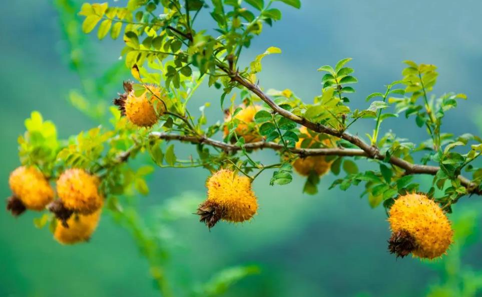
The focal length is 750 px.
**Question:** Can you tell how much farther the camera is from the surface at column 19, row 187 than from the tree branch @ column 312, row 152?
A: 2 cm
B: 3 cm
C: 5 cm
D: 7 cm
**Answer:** D

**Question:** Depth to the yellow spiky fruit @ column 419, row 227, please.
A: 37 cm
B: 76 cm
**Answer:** A

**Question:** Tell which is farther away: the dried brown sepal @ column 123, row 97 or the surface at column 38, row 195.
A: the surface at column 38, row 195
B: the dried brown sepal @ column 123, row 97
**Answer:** A

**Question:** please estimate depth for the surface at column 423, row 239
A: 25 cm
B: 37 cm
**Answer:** B

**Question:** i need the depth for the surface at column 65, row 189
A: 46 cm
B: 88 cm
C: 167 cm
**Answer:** A

